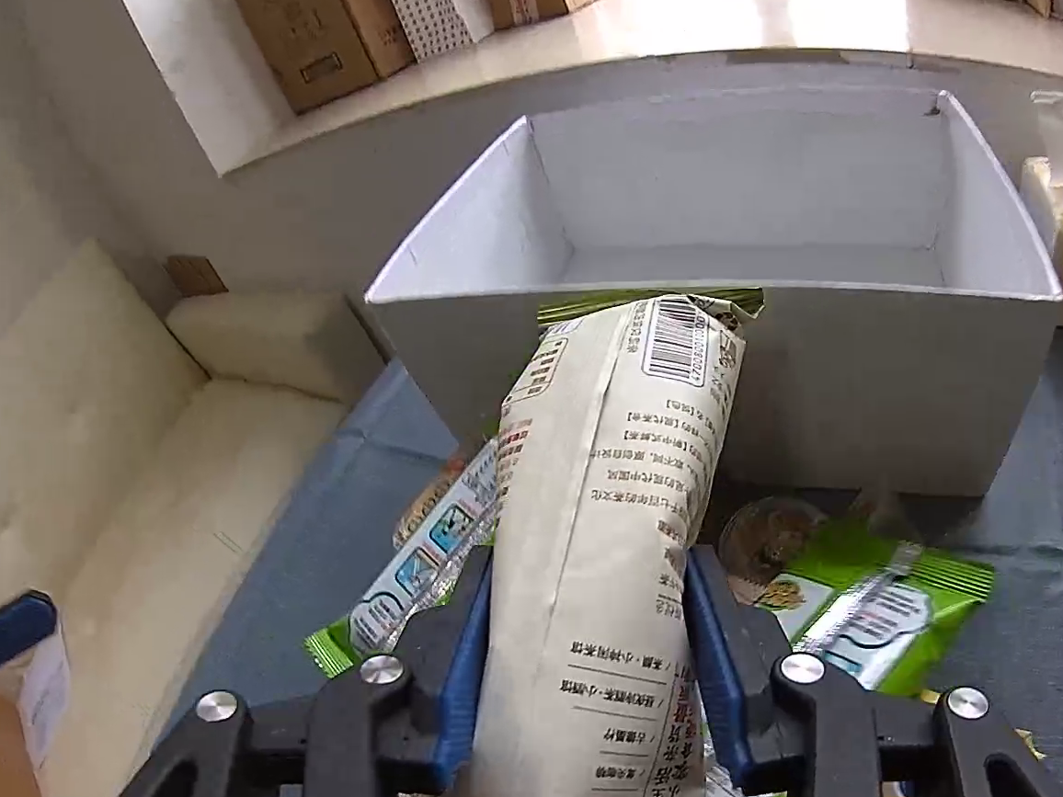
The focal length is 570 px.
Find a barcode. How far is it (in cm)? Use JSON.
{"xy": [676, 351], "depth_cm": 12.9}
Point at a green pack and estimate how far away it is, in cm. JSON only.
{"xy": [860, 592], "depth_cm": 15.1}
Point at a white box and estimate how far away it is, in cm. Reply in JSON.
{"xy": [900, 339], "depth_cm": 17.0}
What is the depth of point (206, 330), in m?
0.940
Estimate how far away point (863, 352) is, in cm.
18.0
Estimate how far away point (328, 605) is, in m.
0.284
